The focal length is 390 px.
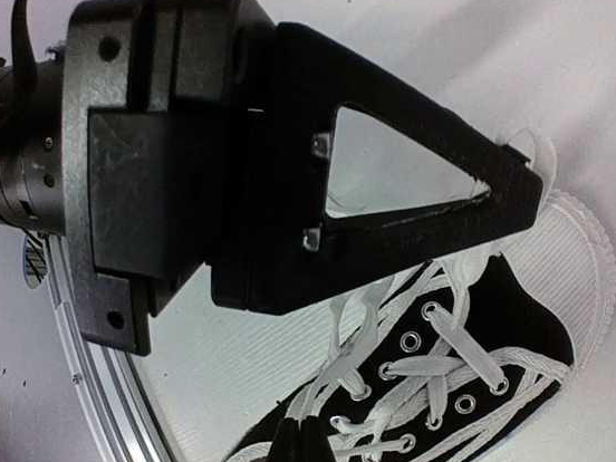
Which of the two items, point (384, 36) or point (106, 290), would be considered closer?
point (106, 290)

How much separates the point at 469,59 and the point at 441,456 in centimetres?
21.8

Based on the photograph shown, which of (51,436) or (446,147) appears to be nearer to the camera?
(446,147)

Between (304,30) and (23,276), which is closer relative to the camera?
(304,30)

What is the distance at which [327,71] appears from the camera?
7.4 cm

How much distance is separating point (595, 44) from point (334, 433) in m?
0.26

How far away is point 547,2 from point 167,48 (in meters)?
0.26

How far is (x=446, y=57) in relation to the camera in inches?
8.49

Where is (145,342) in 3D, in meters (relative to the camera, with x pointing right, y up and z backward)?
(-0.031, -0.021, -0.066)

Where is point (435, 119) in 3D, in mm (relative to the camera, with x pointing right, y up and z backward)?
(30, 26, -83)

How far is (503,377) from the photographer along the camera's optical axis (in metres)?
0.14

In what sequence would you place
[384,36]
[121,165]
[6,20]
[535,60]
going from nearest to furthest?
1. [121,165]
2. [535,60]
3. [384,36]
4. [6,20]

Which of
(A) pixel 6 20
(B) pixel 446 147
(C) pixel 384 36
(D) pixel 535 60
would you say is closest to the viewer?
(B) pixel 446 147

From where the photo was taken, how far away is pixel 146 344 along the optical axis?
0.07 metres

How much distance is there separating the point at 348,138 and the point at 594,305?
17.0 centimetres

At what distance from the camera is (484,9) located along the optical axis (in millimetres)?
207

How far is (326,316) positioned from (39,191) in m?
0.18

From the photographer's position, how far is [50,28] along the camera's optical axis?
16.74 inches

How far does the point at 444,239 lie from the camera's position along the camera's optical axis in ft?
0.31

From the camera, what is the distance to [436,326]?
0.477ft

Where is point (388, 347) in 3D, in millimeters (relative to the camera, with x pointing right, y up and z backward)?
(33, -47, -147)

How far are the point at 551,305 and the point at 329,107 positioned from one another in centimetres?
12.8

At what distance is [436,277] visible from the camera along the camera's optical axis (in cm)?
15.4
